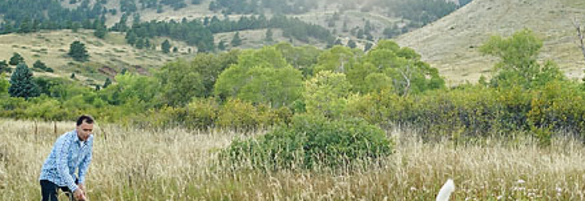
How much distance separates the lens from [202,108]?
19519mm

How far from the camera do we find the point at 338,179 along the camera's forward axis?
700 cm

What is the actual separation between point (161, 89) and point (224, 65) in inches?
227

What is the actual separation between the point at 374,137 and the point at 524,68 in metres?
30.4

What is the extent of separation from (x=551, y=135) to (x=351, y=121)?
5.65 m

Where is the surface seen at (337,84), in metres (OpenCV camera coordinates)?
(3.25, -1.12, 33.98)

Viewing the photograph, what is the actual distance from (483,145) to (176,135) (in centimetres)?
867

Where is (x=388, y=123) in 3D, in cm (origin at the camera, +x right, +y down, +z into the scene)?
(304, 70, 1495)

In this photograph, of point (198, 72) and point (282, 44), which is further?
point (282, 44)

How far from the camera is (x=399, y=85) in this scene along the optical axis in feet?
128

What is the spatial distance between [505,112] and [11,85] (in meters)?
77.6

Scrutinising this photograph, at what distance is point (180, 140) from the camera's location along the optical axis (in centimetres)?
1343

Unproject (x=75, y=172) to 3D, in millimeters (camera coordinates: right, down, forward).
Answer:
(-2542, 851, 6299)

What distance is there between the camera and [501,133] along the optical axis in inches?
481

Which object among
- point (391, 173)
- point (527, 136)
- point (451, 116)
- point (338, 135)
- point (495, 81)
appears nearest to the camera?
point (391, 173)

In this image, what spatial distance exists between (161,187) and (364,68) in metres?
34.1

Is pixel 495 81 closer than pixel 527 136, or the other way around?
pixel 527 136

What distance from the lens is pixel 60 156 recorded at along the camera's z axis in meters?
5.79

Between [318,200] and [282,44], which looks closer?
[318,200]

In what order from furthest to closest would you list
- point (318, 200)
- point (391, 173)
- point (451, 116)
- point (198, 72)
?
point (198, 72), point (451, 116), point (391, 173), point (318, 200)

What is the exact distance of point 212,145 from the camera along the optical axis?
38.4ft

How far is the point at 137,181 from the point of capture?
7.66 meters

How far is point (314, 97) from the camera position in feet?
97.5
